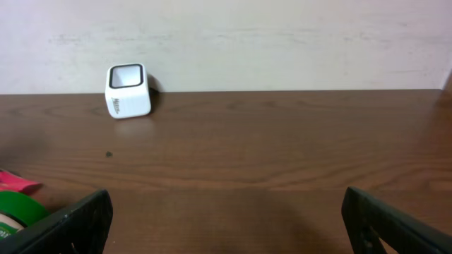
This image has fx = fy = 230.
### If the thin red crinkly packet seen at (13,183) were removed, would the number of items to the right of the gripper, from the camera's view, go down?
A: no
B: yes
A

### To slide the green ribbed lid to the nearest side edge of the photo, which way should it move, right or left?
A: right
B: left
B

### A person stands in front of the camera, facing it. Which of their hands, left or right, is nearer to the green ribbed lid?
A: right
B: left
A

